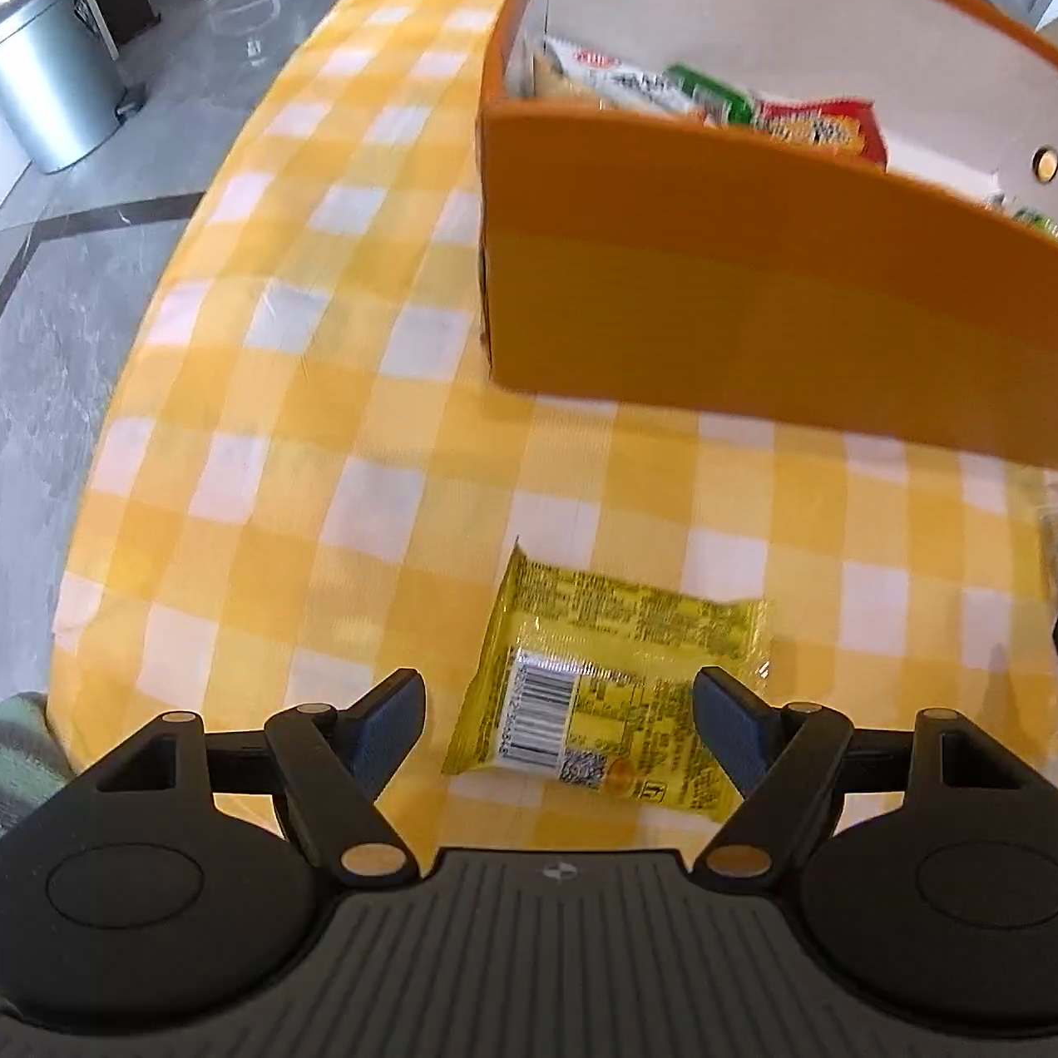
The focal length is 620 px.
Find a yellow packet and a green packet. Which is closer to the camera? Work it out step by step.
Yellow packet: at (590, 665), depth ~ 17.2 cm
Green packet: at (729, 106), depth ~ 20.8 cm
Comparison: 17.2 < 20.8
Closer: yellow packet
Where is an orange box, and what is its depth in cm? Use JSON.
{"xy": [678, 264], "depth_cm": 13.6}
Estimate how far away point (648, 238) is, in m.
0.129
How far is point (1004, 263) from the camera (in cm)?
11.1
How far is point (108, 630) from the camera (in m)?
0.172
